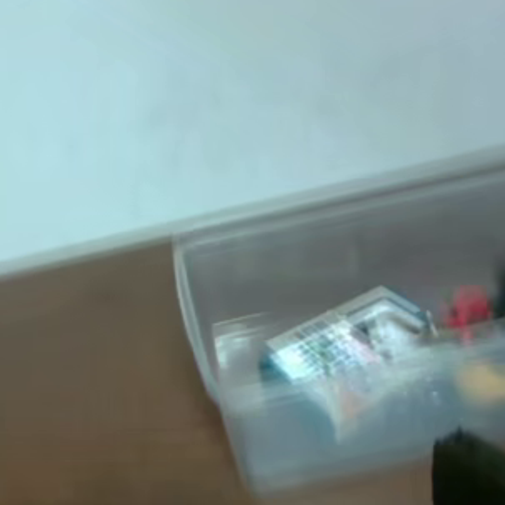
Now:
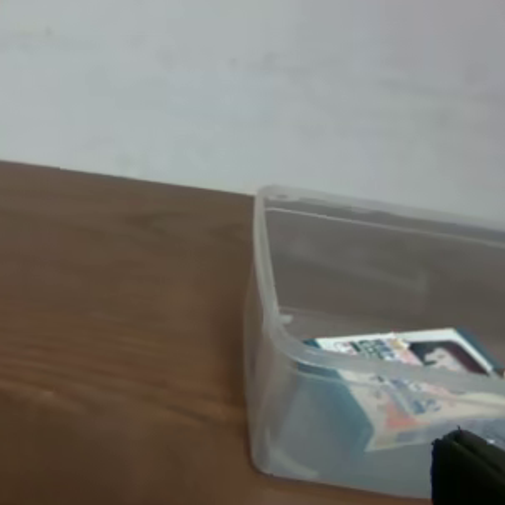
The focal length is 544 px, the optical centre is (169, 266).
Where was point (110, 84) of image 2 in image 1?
[28, 185]
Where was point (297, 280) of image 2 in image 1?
[241, 305]
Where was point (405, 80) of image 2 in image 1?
[278, 88]
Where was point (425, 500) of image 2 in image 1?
on the gripper
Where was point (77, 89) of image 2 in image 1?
[1, 199]
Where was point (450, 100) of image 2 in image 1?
[324, 90]
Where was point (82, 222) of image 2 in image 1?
[47, 316]
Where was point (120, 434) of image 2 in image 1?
[128, 503]
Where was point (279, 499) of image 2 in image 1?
out of view
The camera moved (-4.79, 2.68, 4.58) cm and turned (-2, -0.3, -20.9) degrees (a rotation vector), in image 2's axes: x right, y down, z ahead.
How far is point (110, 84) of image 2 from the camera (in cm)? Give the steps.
In image 1: (28, 185)
Lens distortion: small
Corrected for the turn = (28, 185) rotated by (2, 0.3, 20.9) degrees = (72, 121)
Parallax in x = 72 - 110 = -38 px
Pixels from centre = 72 - 169 = -97 px
Depth = (focal length * move right - pixels from centre * move ahead) / parallax = (544 * (-4.79) - (-97) * 4.58) / (-38) = (-2605.76 - (-444.26)) / (-38) = -2161.5 / (-38) = 56.9 cm
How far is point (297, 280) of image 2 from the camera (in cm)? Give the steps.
In image 1: (241, 305)
Lens distortion: small
Corrected for the turn = (241, 305) rotated by (2, 0.3, 20.9) degrees = (228, 310)
Parallax in x = 228 - 297 = -69 px
Pixels from centre = 228 - 169 = 59 px
Depth = (focal length * move right - pixels from centre * move ahead) / parallax = (544 * (-4.79) - 59 * 4.58) / (-69) = (-2605.76 - 270.22) / (-69) = -2875.98 / (-69) = 41.7 cm
